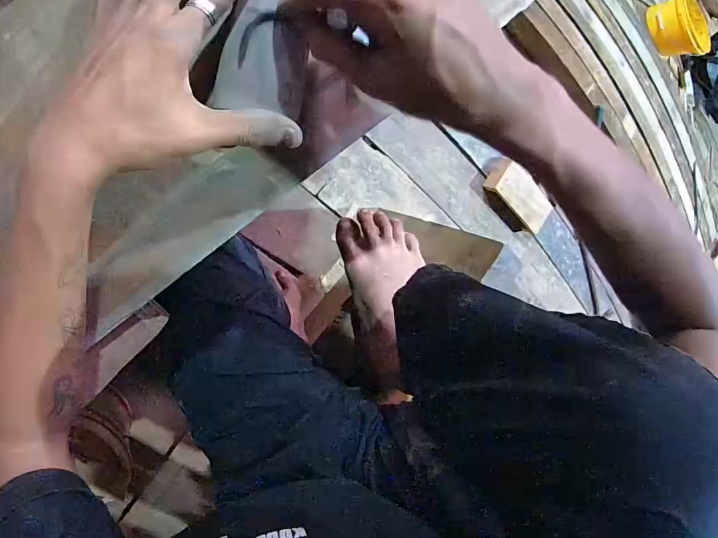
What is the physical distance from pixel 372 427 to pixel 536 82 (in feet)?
1.029

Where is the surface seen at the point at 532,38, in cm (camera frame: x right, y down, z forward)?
(53.8, -61.4, 95.6)

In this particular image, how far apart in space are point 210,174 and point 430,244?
1.693 ft

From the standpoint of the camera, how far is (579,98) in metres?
1.024

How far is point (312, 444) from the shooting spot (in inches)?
15.03

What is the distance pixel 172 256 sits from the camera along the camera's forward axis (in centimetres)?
25.9

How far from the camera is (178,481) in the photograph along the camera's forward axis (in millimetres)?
1043

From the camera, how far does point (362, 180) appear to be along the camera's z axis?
38.95 inches

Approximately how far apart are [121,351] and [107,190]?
0.134 m

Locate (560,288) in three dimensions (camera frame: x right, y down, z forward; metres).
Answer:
(0.702, 0.079, 1.283)

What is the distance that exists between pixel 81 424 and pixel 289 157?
0.782m

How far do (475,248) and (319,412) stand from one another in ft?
1.140

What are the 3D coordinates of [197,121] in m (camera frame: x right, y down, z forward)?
(-0.083, -0.079, 0.194)

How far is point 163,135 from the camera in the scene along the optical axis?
0.184 m

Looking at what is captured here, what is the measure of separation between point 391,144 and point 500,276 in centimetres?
55.0

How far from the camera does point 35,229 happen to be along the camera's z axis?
0.537 ft

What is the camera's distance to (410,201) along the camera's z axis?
1048mm

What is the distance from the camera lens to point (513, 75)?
0.593ft
